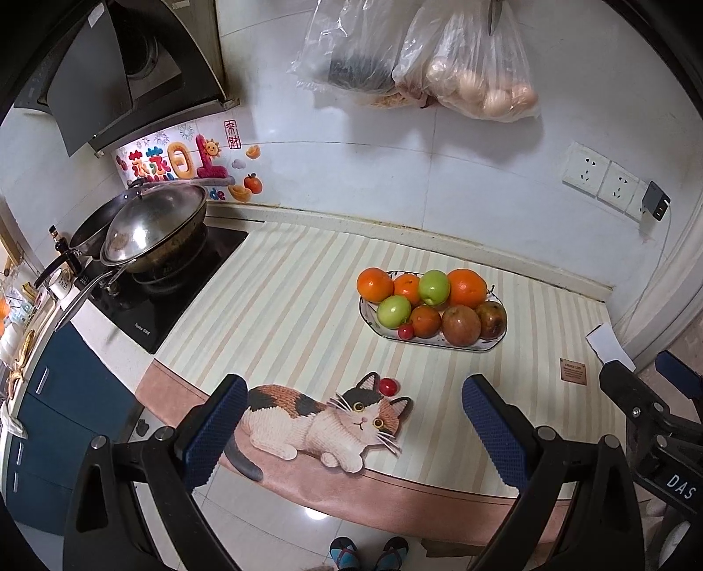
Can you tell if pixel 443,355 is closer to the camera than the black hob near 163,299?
Yep

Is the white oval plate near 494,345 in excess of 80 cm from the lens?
Nope

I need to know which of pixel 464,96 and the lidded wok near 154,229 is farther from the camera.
The lidded wok near 154,229

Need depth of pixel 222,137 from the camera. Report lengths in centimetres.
53.9 cm

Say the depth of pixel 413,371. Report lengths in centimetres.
42.0 cm

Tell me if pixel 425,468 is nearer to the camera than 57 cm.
Yep

